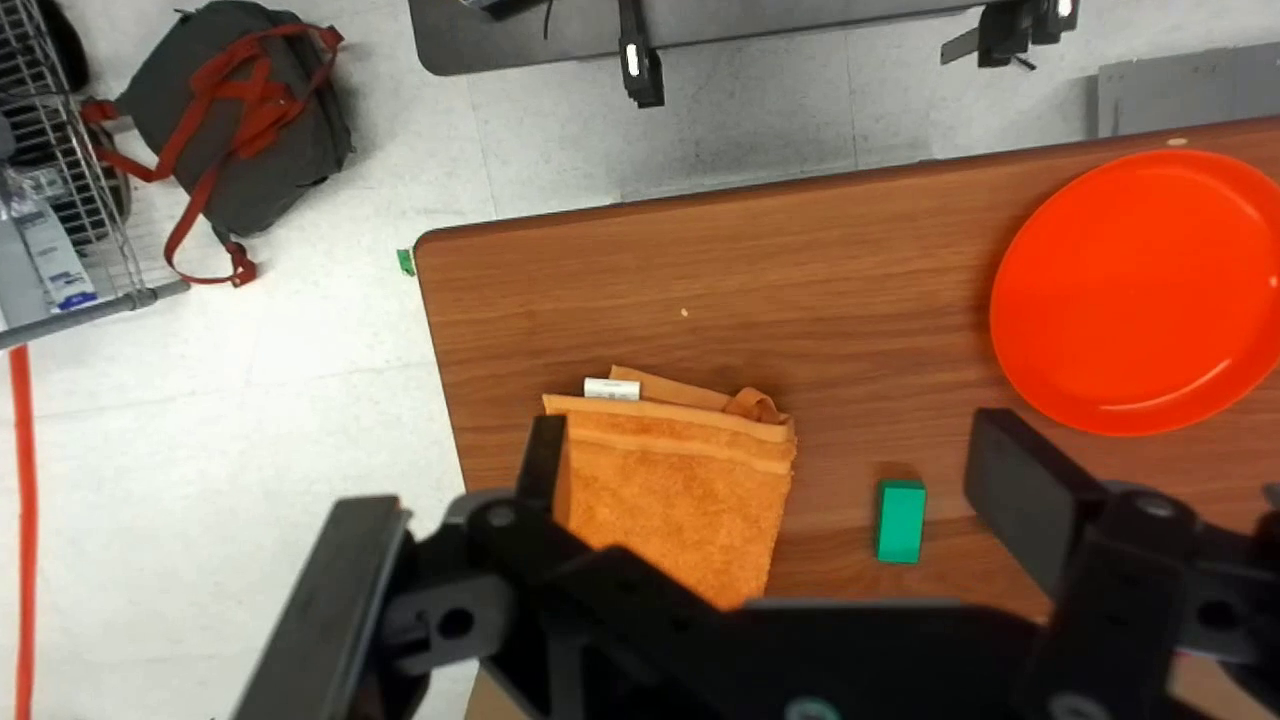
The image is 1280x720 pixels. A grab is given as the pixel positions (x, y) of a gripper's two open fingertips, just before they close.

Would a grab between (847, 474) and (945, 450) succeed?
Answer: No

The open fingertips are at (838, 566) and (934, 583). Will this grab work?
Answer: No

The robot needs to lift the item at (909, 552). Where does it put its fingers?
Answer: [[861, 515], [932, 519]]

